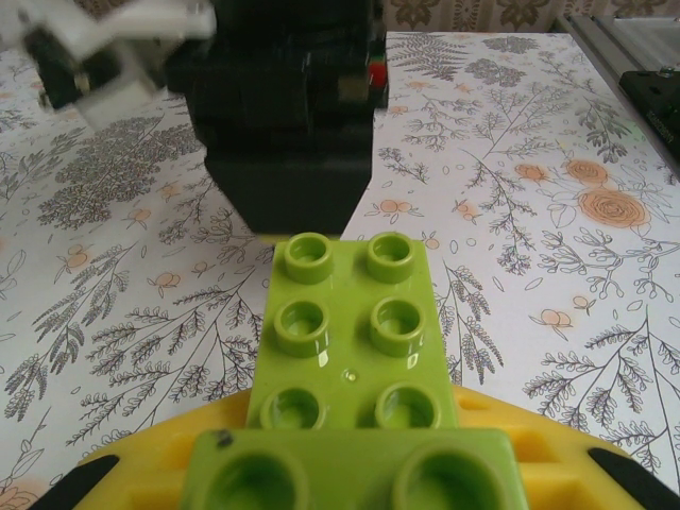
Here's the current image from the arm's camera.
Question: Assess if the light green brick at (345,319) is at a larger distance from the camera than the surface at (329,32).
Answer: no

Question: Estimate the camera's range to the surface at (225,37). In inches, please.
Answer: 5.2 inches

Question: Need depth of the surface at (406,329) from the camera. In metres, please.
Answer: 0.074 metres

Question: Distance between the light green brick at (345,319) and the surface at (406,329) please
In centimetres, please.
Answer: 1.1 centimetres

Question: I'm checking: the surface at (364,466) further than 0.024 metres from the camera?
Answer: yes

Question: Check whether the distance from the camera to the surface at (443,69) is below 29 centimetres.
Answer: no

